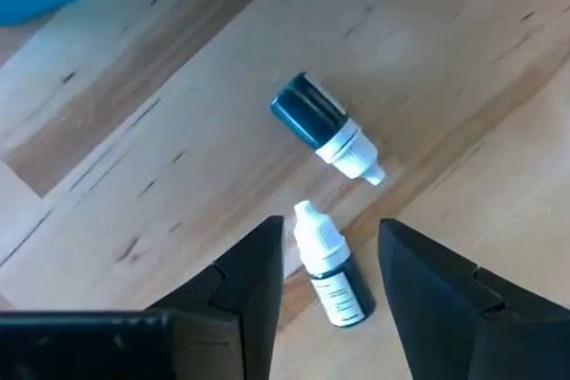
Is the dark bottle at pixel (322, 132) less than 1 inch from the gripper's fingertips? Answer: No
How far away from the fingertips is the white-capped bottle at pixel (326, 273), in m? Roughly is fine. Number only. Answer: 0.04
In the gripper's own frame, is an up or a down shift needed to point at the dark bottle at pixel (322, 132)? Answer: up
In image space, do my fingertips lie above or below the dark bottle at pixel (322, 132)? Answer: Below
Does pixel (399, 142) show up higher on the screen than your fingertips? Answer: Yes
